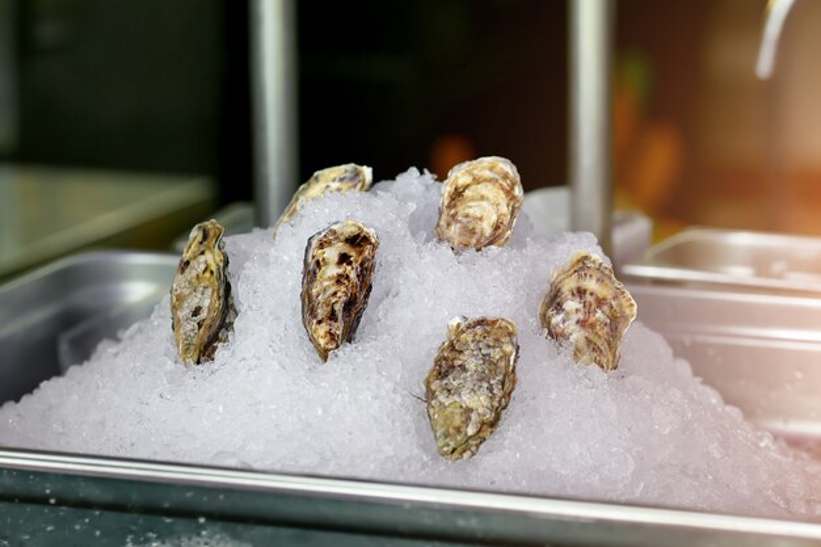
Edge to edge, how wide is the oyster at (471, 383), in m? Approximately 0.05 m
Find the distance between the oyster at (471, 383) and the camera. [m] Approximately 1.24 m
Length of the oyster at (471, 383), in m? Approximately 0.09 m
